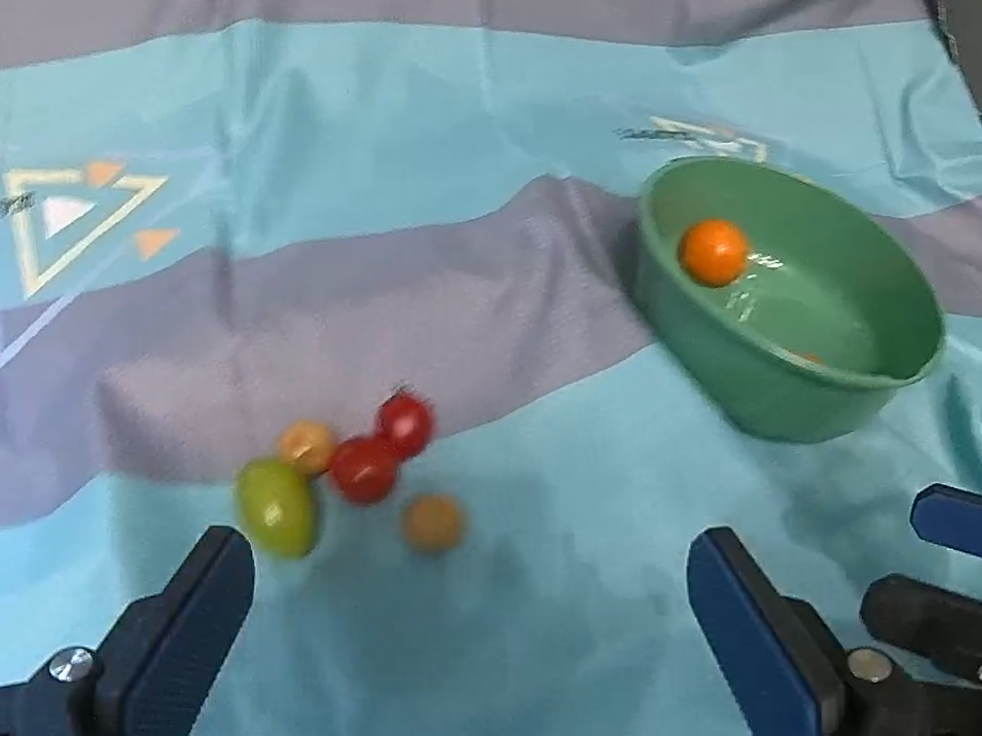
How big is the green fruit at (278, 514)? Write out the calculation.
True span ≈ 4.4 cm
Opposite edges: (262, 458), (293, 561)
Apparent span = sqrt((293 - 262)^2 + (561 - 458)^2) = 108 px
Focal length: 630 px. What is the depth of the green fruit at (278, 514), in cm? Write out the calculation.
Depth = focal length * true span / apparent span = 630 * 4.4 / 108 = 25.7 cm
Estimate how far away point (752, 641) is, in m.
0.082
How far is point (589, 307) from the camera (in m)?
0.337
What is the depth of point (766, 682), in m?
0.075
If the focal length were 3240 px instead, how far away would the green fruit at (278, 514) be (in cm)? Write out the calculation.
Depth = focal length * true span / apparent span = 3240 * 4.4 / 108 = 132.0 cm
